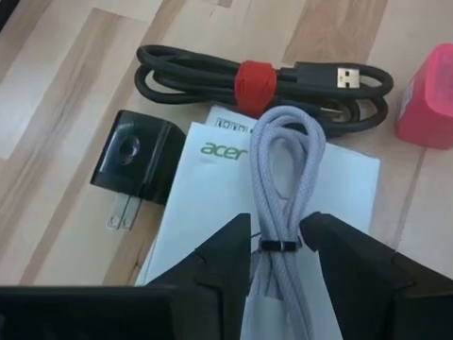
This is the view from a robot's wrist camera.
To nudge the small black charger block at (x=136, y=168) with the gripper, which way should the gripper head, left or right, from the camera's view? Answer: Left.
From the camera's view, to catch the small black charger block at (x=136, y=168) before it topples sideways into the white booklet at (x=211, y=190), put the support on its left or right side? Answer: Right.
